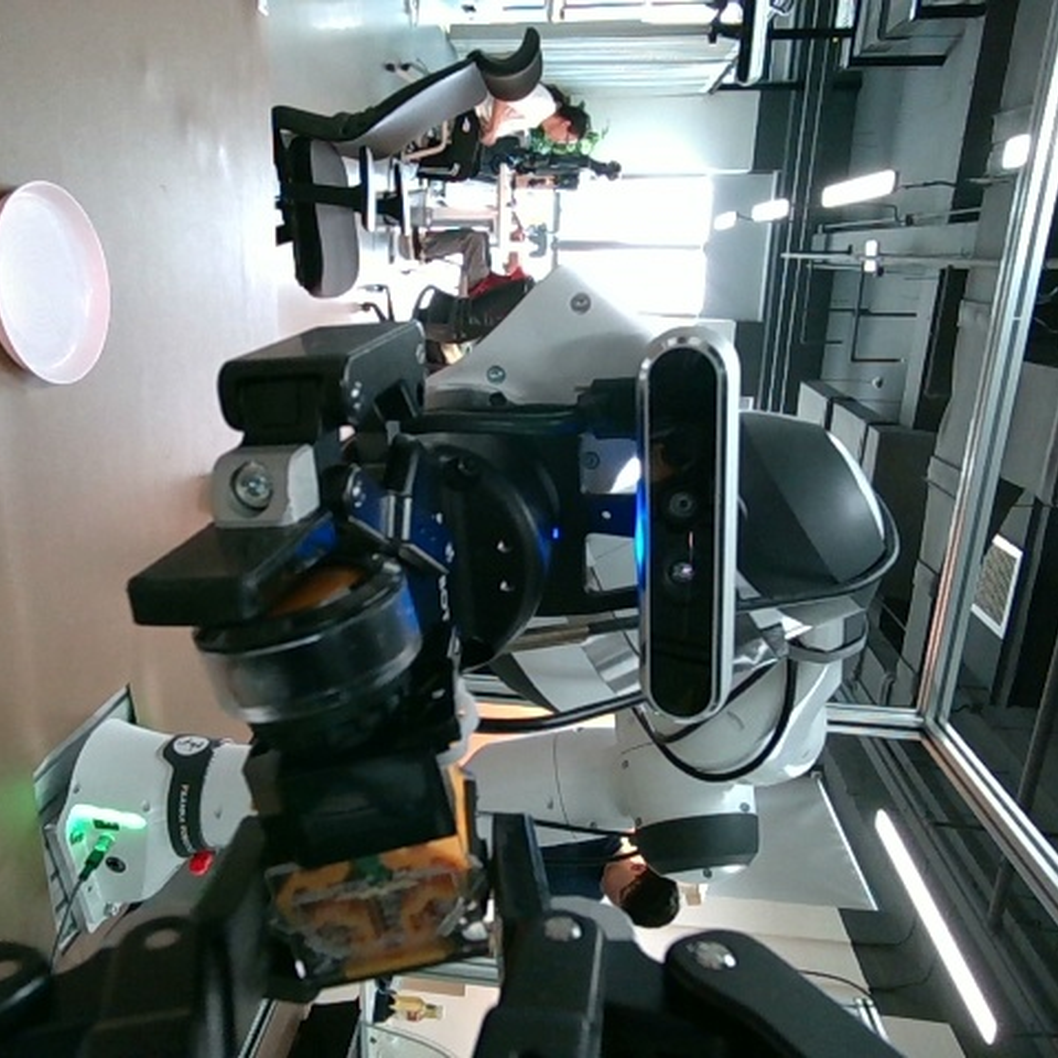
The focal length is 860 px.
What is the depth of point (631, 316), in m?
0.25
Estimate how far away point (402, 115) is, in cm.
256.7
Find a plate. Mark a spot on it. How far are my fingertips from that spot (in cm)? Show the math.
Where the fingertips would meet: pixel (389, 861), depth: about 16.4 cm
Plate: pixel (42, 252), depth: about 79.1 cm
Ahead = object depth - fingertip depth = 79.1 - 16.4 = 62.7 cm
Right of the fingertips: about -36.3 cm
Down from the fingertips: about -32.9 cm
Distance = sqrt(ahead^2 + right^2 + down^2) = sqrt(62.7^2 + (-36.3)^2 + (-32.9)^2) = 79.6 cm
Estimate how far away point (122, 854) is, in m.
0.89
